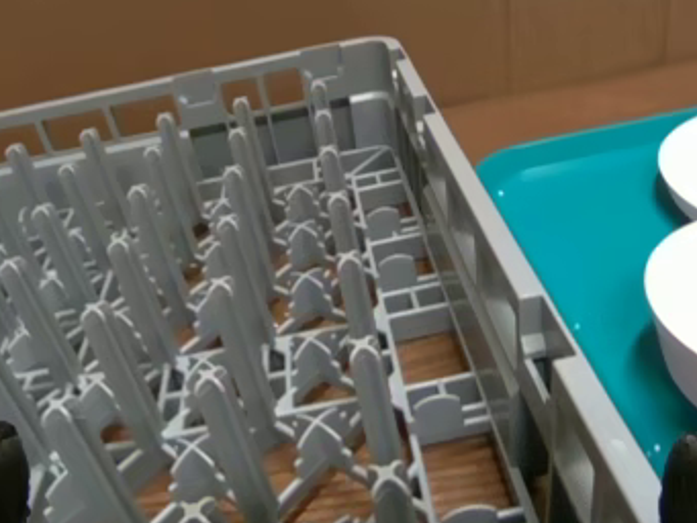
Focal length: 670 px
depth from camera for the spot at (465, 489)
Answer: approx. 27.2 cm
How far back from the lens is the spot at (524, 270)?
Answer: approx. 22.2 cm
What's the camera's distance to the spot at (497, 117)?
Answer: approx. 57.0 cm
